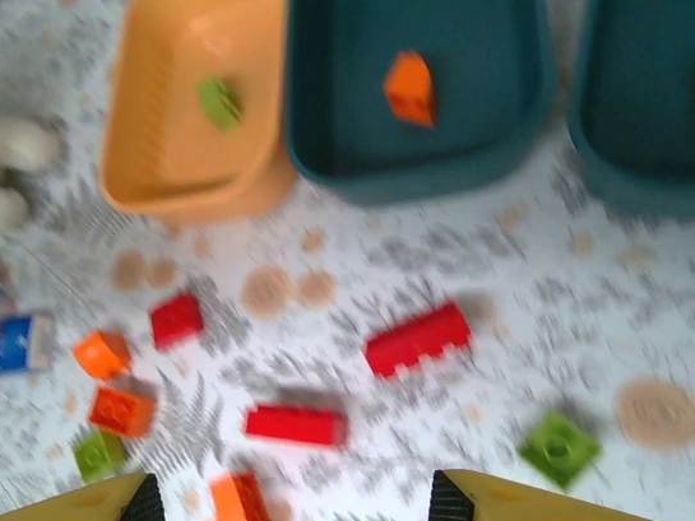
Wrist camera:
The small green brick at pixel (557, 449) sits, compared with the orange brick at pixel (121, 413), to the right in the photo.
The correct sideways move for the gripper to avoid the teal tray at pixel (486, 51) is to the left.
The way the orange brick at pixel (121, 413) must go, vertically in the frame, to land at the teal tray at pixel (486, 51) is up.
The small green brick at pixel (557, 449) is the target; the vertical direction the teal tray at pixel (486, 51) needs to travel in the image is down.
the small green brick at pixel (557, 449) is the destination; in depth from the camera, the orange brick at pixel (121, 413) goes closer
